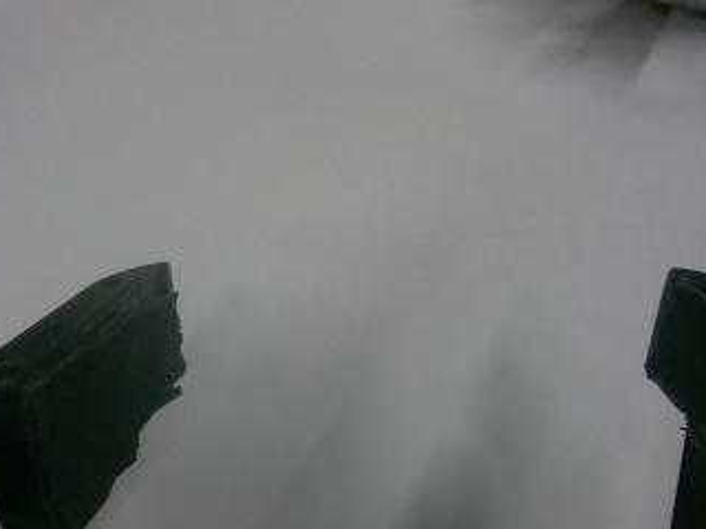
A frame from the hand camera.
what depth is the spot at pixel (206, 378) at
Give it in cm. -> 14.5 cm
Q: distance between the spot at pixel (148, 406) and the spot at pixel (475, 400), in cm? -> 10.0 cm
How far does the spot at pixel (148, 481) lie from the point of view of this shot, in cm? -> 12.6 cm
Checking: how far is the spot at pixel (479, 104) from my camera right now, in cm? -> 25.3 cm
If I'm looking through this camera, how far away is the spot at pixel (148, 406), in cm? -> 7.9 cm
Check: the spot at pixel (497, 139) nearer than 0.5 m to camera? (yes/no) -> yes
